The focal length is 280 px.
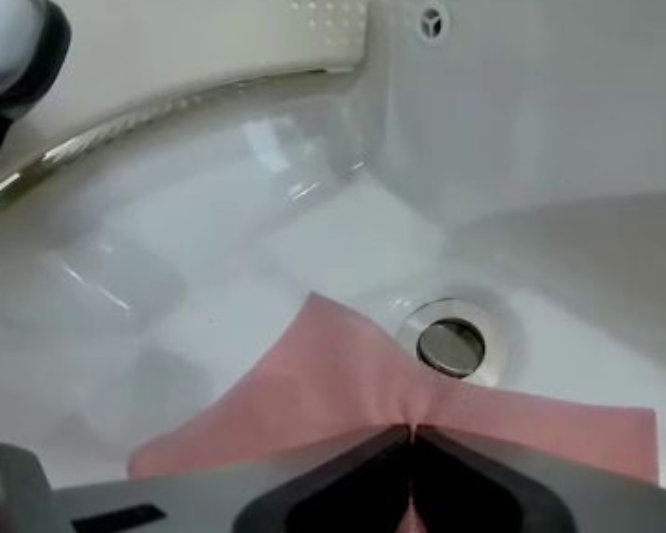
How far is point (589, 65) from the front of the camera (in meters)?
0.067

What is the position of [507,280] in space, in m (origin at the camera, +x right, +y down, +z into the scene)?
(0.097, 0.007, 0.135)

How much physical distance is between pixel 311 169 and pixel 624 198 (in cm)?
20.8

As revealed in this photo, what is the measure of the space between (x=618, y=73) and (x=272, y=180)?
0.715 feet

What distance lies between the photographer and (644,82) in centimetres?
5.0

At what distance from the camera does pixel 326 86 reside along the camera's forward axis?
0.619 ft

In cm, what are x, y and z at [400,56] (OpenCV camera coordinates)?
(3.6, -14.0, 16.1)

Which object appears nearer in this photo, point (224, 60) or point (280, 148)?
point (224, 60)

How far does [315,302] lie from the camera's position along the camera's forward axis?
0.181m

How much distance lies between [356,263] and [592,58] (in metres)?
0.167

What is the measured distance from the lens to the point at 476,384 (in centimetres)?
11.3

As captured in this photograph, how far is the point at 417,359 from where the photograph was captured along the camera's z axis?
133mm

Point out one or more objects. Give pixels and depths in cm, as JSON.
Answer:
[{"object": "drain", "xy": [450, 343], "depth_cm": 13.2}]

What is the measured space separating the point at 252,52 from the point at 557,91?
15.5cm

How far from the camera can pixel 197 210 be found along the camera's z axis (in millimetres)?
209

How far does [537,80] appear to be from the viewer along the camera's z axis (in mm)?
90

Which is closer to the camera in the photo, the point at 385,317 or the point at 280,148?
the point at 385,317

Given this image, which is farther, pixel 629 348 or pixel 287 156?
pixel 287 156
